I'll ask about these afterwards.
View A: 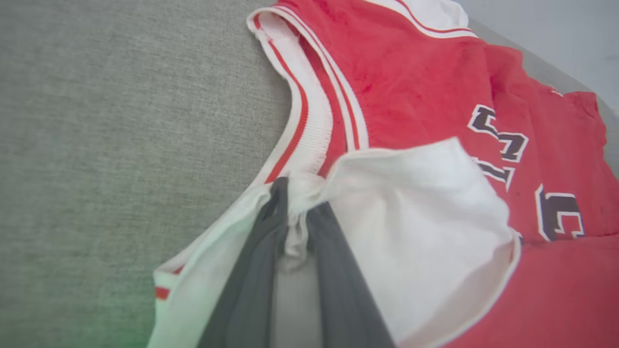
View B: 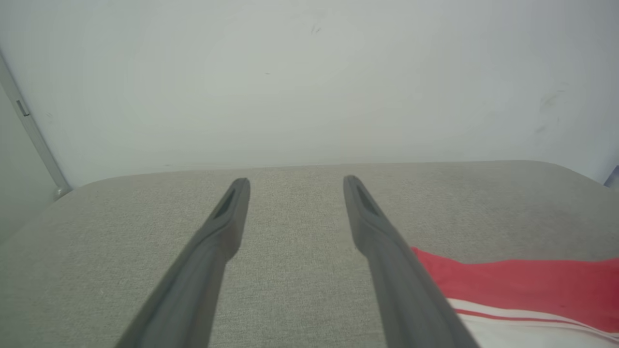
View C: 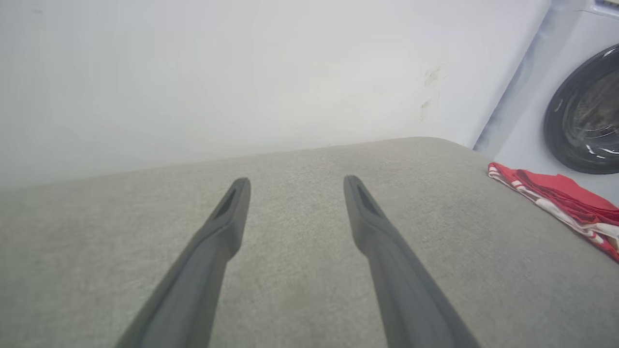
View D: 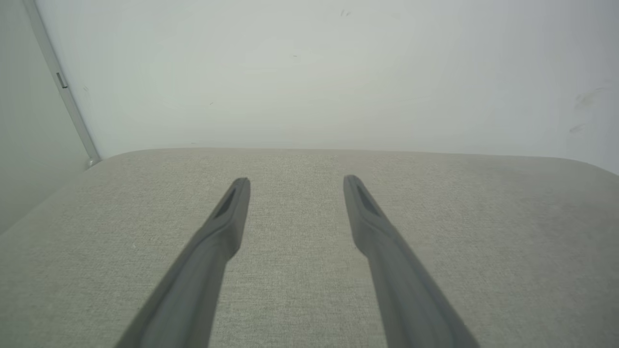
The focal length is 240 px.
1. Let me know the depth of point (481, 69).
0.578 metres
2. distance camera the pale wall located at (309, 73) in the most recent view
0.570 metres
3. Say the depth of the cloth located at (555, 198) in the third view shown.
0.324 metres
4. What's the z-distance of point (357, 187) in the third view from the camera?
0.097 metres
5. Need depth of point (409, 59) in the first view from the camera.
0.159 metres
